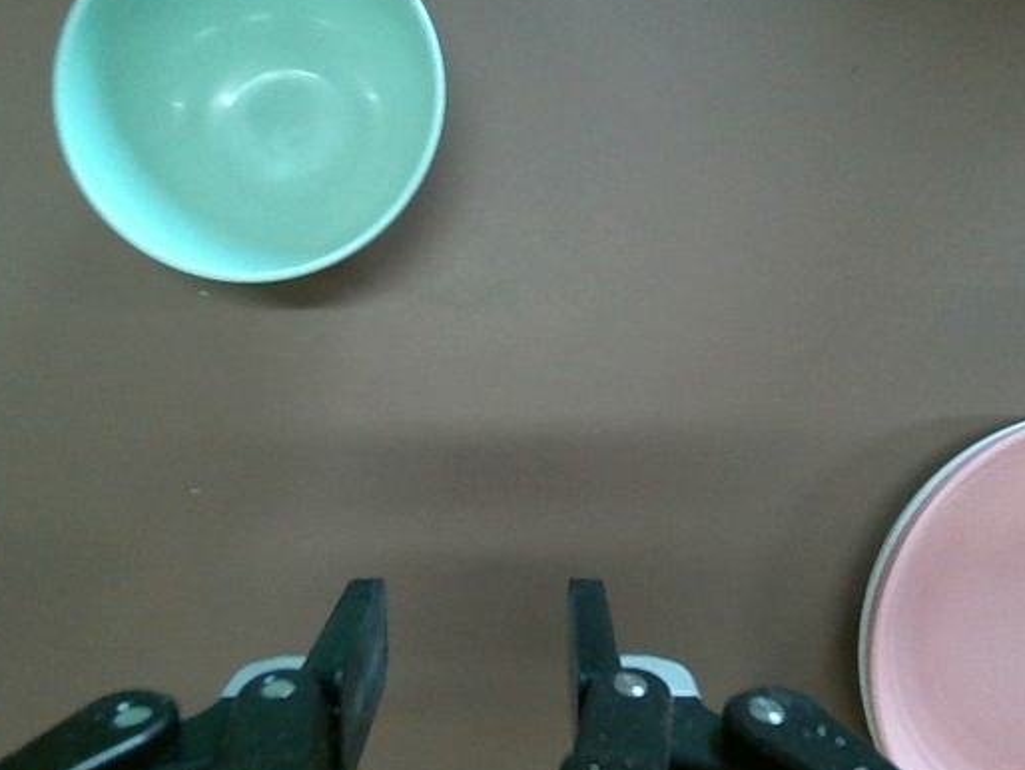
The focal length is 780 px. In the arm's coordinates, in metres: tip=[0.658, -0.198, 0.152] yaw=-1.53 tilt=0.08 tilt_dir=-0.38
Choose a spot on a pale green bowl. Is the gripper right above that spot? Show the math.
Pale green bowl: at (248, 90)
Where the gripper would land: (486, 474)
Gap right in the picture ≈ -0.091 m
Gap up in the picture ≈ 0.157 m
Picture right, in the arm's axes = (cos(yaw), sin(yaw)) = (cos(-1.53), sin(-1.53)) = (0.041, -0.999)
Picture up, in the arm's axes = (-sin(yaw), cos(yaw)) = (0.999, 0.041)
Move = gap right * picture right + gap up * picture up = -0.091 * (0.041, -0.999) + 0.157 * (0.999, 0.041) = (0.153, 0.097) m
Target = tip + move = (0.658, -0.198) + (0.153, 0.097) = (0.811, -0.101) m
Length of the move = sqrt(0.153^2 + 0.097^2) = 0.181 m
Lined up (within 0.02 m)? 0.181 >= 0.02, so no
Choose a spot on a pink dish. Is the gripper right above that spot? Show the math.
Pink dish: at (1010, 599)
Where the gripper would land: (486, 474)
Gap right in the picture ≈ 0.222 m
Gap up in the picture ≈ -0.060 m
Picture right, in the arm's axes = (cos(yaw), sin(yaw)) = (cos(-1.53), sin(-1.53)) = (0.041, -0.999)
Picture up, in the arm's axes = (-sin(yaw), cos(yaw)) = (0.999, 0.041)
Move = gap right * picture right + gap up * picture up = 0.222 * (0.041, -0.999) + (-0.060) * (0.999, 0.041) = (-0.051, -0.224) m
Target = tip + move = (0.658, -0.198) + (-0.051, -0.224) = (0.607, -0.422) m
Length of the move = sqrt((-0.051)^2 + (-0.224)^2) = 0.230 m
Lined up (within 0.02 m)? 0.230 >= 0.02, so no
